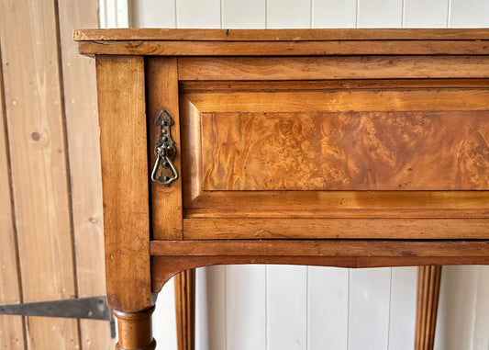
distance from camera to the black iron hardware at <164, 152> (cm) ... 55.6
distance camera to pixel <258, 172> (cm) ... 57.0
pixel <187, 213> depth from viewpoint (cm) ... 57.8
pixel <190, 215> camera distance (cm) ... 57.7
